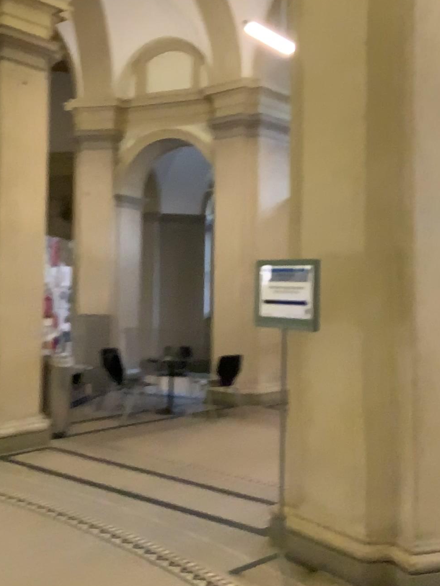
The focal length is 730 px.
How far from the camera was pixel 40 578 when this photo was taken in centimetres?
405

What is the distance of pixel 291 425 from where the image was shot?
4.80 metres

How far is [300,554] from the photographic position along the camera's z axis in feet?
14.6

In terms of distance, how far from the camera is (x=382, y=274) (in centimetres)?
421

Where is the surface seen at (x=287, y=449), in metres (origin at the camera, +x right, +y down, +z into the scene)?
(0.44, 1.02, 4.81)

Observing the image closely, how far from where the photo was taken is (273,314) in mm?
4196

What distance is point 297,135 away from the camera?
474 cm

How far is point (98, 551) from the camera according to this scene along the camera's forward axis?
4444mm

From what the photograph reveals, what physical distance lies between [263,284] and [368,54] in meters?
1.48

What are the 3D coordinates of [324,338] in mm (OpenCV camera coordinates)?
(642, 277, 4514)

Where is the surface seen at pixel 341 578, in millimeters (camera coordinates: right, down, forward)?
(677, 1592, 4185)

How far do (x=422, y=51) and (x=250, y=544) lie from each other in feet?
10.4

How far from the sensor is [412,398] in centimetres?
412

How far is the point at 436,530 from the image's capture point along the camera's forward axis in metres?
4.15
